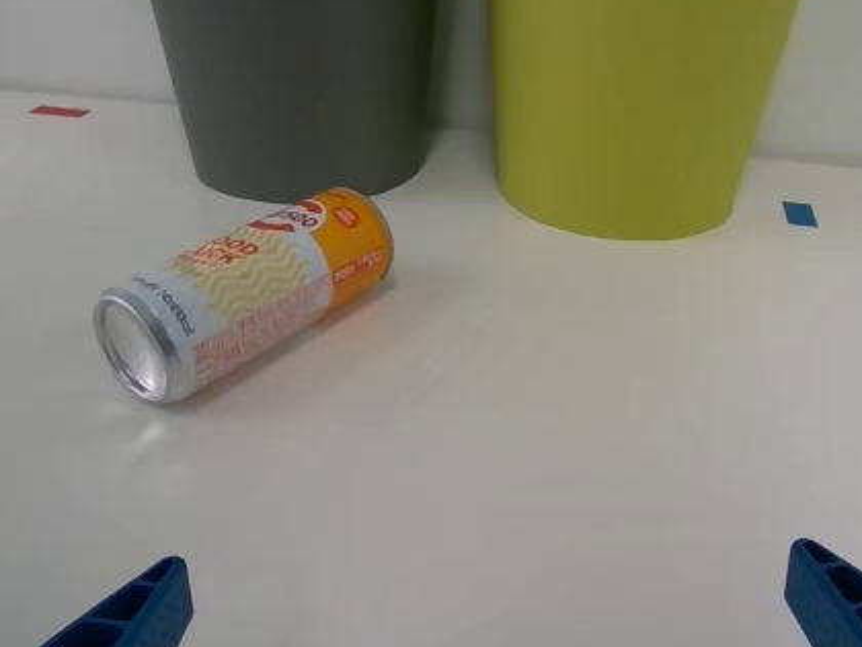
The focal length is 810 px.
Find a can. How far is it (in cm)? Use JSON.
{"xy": [183, 325], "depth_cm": 30.8}
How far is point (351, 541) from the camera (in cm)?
27.6
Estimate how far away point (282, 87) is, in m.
0.470
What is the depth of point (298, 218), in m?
0.369
